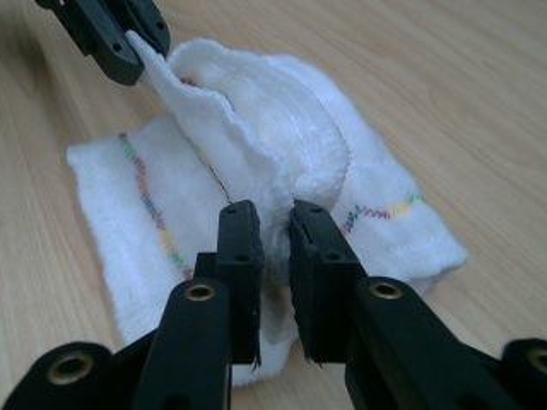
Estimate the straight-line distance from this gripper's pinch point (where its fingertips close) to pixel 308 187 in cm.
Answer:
1.7

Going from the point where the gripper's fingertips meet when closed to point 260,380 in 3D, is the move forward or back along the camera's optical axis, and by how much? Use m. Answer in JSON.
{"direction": "forward", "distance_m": 0.018}

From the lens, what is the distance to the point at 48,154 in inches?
7.50

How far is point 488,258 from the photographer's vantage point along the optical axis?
0.185 meters

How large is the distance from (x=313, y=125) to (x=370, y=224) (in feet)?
0.140

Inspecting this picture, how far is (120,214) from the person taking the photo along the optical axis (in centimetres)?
16.7

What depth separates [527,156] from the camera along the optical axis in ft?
0.755

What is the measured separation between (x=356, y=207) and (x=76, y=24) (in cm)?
13.3

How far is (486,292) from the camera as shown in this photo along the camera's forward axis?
174mm

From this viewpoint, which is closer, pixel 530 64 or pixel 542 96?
pixel 542 96

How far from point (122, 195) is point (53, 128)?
0.073m

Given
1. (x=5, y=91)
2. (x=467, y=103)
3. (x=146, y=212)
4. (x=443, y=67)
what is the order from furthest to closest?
1. (x=443, y=67)
2. (x=467, y=103)
3. (x=5, y=91)
4. (x=146, y=212)

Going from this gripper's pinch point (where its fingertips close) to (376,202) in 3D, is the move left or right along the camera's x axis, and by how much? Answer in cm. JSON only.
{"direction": "right", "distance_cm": 4.0}

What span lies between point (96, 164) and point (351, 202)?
0.413 feet

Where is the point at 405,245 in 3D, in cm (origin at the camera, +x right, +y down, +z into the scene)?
(4.6, 1.4, 13.5)

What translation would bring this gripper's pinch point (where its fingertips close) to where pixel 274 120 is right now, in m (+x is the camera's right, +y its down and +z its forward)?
(0.001, -0.035, 0.012)

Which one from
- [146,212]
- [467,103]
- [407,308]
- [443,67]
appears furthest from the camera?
[443,67]

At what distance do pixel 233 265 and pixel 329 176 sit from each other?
0.052 m

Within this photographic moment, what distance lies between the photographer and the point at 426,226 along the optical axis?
14.5cm

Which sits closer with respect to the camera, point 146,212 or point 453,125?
point 146,212

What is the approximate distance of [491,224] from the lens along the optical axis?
0.197 meters

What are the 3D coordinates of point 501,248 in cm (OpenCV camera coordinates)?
(11.0, 2.1, 18.9)

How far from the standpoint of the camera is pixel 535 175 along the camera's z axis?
0.221 m

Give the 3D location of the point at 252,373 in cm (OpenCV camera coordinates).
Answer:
(-0.7, 5.2, 11.5)

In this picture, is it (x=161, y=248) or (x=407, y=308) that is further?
(x=161, y=248)

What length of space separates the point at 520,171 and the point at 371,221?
5.34 inches

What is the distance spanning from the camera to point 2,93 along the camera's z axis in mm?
214
